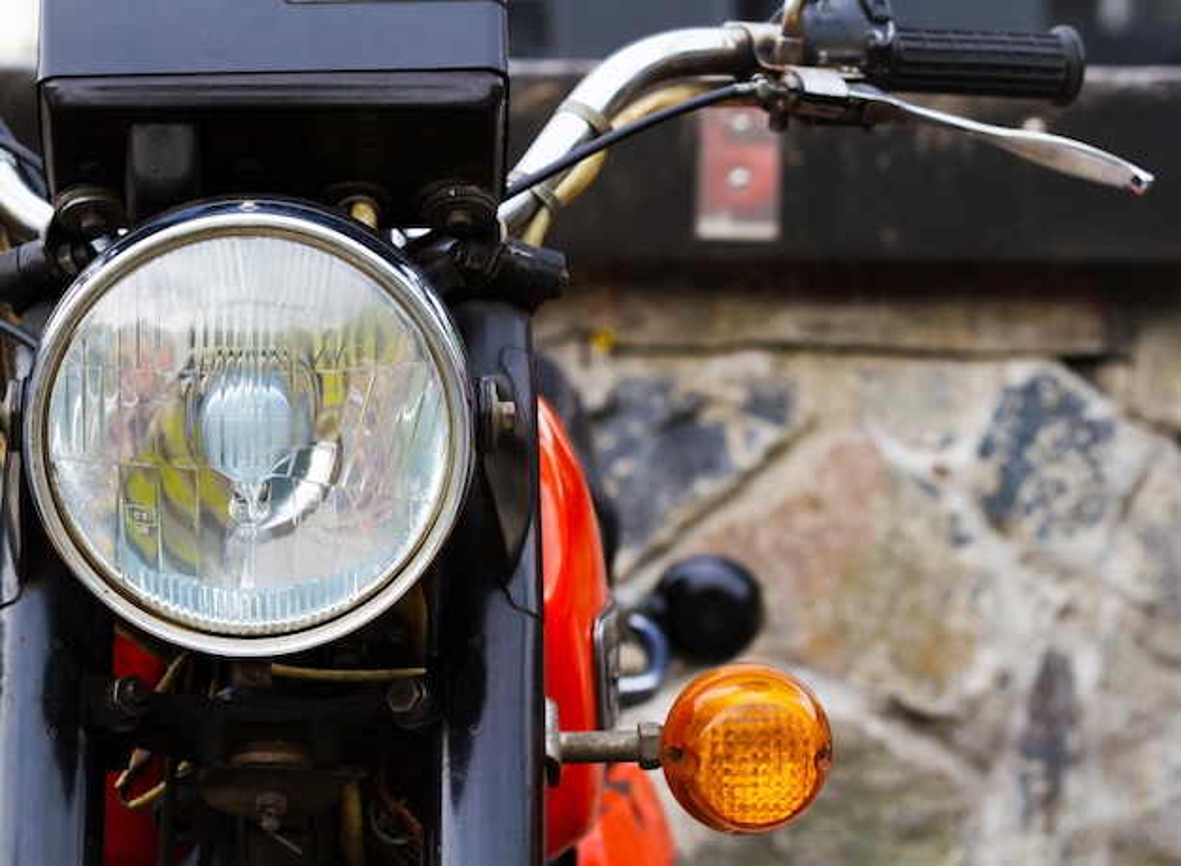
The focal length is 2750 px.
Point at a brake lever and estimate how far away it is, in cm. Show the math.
Pixel: (1017, 142)
Opposite edges: (783, 78), (1153, 180)
Size in the image = sqrt((1153 - 783)^2 + (180 - 78)^2) = 384 px
True size: about 17.6 cm
Distance from the camera = focal length * true size / size in the image = 2750 * 17.6 / 384 = 126.0 cm
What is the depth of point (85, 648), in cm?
108.3
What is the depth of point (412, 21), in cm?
107.1
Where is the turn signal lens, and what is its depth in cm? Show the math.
Pixel: (746, 748)
Opposite edges: (668, 785), (823, 710)
Size in the image = sqrt((823 - 668)^2 + (785 - 710)^2) = 172 px
True size: about 6.9 cm
Distance from the camera = focal length * true size / size in the image = 2750 * 6.9 / 172 = 110.3 cm
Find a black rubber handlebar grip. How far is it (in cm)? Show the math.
Pixel: (987, 63)
Opposite edges: (874, 70), (1085, 65)
Size in the image = sqrt((1085 - 874)^2 + (70 - 65)^2) = 211 px
True size: about 10.4 cm
Distance from the camera = focal length * true size / size in the image = 2750 * 10.4 / 211 = 135.5 cm
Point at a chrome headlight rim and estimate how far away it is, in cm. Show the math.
Pixel: (300, 233)
Opposite edges: (157, 636), (331, 214)
Size in the image = sqrt((331 - 157)^2 + (636 - 214)^2) = 456 px
True size: about 17.0 cm
Distance from the camera = focal length * true size / size in the image = 2750 * 17.0 / 456 = 102.5 cm
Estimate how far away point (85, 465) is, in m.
1.029
